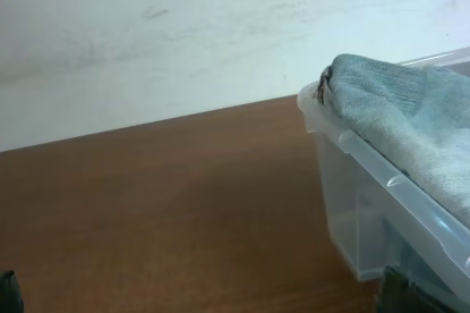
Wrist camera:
Does the light jeans at pixel [452, 146] sit on the left-hand side of the gripper in this picture? Write 1 for yes and 0 for no. 0
How far away along the pointing direction is the light jeans at pixel [452, 146] from the gripper fingertips? 99 mm
